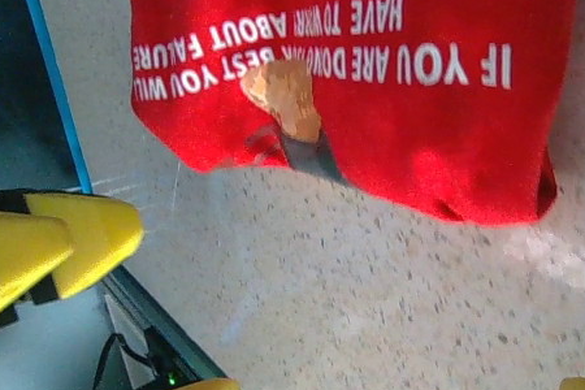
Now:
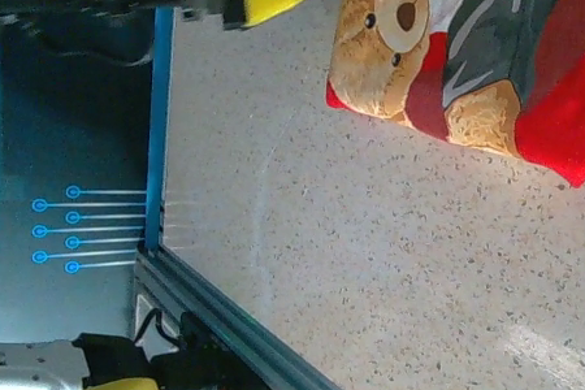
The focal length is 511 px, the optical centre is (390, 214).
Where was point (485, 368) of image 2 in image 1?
out of view
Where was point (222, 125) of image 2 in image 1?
[121, 139]
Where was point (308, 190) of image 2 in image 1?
[221, 241]
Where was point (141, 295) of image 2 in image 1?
[108, 294]
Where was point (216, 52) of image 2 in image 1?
[88, 46]
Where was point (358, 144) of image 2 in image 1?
[257, 205]
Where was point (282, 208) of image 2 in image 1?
[202, 253]
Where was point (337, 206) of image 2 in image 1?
[254, 269]
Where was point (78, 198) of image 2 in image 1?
hidden
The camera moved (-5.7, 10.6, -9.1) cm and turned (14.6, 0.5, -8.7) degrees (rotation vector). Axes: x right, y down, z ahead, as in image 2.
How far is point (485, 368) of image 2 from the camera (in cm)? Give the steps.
Same point in image 1: out of view, so can't triangulate
Depth by eye ≈ 29.1 cm
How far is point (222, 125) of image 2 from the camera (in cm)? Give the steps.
Same point in image 1: (121, 139)
Lens distortion: small
Corrected for the turn = (121, 139) rotated by (-14.6, -0.5, 8.7) degrees = (124, 230)
Disparity in y = 230 - 125 = 105 px
Pixels from centre = 230 - 214 = 16 px
Depth = (focal length · move down - pixels from centre · move ahead) / disparity = (511 · 10.6 - 16 · (-9.1)) / 105 = (5416.6 - (-145.6)) / 105 = 5562.2 / 105 = 53.0 cm
